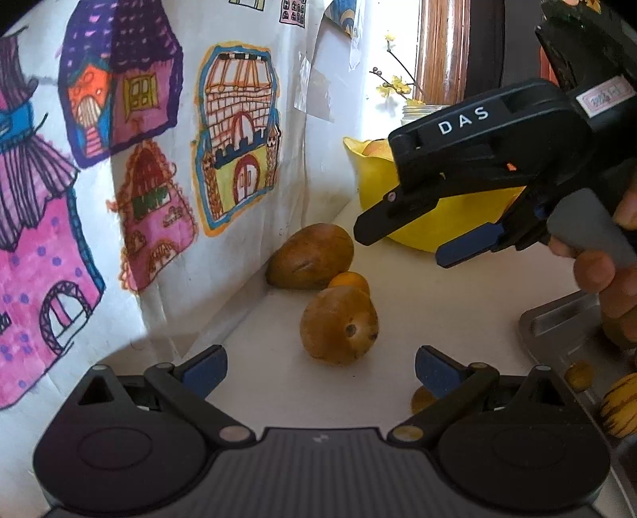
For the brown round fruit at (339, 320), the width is 5 cm.
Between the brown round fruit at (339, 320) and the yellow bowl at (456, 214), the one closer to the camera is the brown round fruit.
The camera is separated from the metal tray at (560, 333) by 21 cm.
